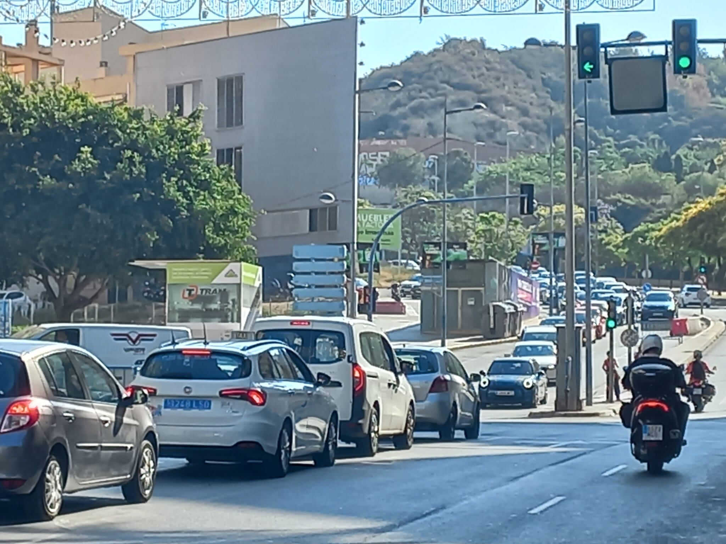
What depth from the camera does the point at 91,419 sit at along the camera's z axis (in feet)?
39.0

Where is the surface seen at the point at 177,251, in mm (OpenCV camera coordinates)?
(-7538, -815, 55250)

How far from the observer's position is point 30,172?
53125mm

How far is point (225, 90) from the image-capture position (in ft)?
226

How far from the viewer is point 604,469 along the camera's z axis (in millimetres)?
17188

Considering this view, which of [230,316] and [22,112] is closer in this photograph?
[230,316]

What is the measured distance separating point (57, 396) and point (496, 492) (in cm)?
513

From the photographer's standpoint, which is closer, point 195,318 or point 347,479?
point 347,479

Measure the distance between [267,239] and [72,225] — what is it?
1863 cm

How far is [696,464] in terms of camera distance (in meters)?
17.9

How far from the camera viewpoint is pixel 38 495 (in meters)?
11.0

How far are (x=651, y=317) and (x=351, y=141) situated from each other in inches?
783

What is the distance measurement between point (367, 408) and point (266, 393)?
3.50m

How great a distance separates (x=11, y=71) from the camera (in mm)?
74250

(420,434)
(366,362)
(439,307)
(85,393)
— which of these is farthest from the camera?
(439,307)

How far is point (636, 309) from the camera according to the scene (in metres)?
71.8

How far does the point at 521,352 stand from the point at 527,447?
2612 cm

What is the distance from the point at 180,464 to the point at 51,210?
3680cm

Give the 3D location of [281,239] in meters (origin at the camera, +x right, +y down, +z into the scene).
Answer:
(-4.18, -1.67, 69.81)

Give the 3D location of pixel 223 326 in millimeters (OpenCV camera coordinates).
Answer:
(-4325, 1676, 42094)

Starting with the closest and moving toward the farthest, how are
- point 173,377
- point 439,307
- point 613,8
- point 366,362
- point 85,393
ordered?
point 85,393, point 173,377, point 366,362, point 613,8, point 439,307

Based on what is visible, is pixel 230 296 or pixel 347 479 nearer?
pixel 347 479

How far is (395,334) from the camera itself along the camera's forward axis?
2689 inches
